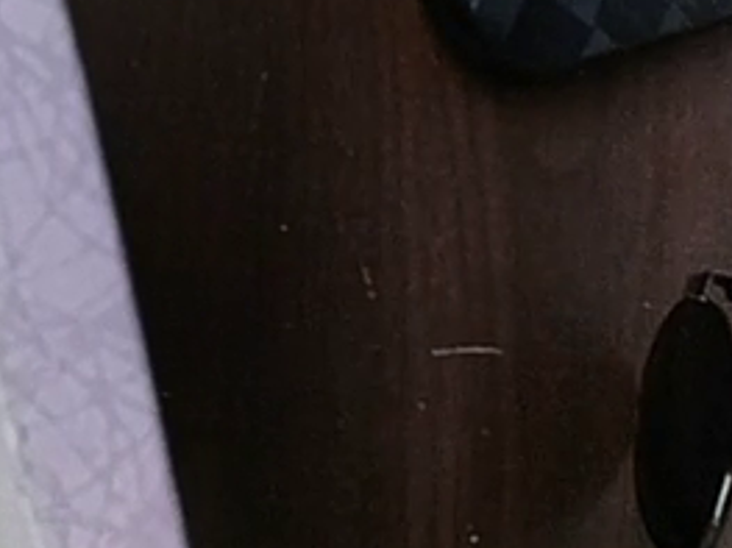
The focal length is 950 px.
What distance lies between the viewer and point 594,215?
249mm

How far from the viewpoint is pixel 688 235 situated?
259 mm

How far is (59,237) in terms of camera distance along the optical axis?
0.060m

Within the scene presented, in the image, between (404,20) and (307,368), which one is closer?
(307,368)

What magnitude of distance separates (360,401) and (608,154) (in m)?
0.098

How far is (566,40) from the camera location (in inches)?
8.74

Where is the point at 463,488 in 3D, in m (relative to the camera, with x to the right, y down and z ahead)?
(0.024, 0.051, 0.224)

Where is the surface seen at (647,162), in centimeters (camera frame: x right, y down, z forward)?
(8.0, -2.9, 25.8)

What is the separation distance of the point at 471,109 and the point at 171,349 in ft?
0.322

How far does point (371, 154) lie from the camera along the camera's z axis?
0.229 m

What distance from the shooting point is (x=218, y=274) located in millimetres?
212

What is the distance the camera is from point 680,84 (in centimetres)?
26.8

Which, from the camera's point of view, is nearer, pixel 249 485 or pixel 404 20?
pixel 249 485

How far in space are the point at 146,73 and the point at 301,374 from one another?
0.258ft

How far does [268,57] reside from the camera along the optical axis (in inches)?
8.83

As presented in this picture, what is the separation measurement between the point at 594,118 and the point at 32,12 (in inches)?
8.41

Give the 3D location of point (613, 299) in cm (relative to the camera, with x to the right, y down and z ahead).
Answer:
(6.6, 0.7, 24.7)

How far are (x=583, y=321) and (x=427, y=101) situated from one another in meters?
0.069

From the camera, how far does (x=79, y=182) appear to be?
0.062 m

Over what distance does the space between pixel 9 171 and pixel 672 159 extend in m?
0.233
